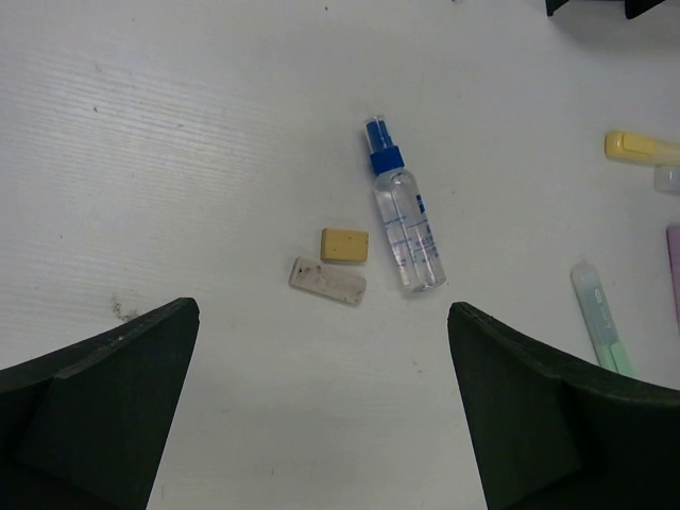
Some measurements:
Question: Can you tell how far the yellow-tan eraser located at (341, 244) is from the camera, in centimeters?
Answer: About 29.7 cm

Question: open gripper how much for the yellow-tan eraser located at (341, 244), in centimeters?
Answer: About 2.3 cm

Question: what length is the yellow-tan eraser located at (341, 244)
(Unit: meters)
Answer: About 0.034 m

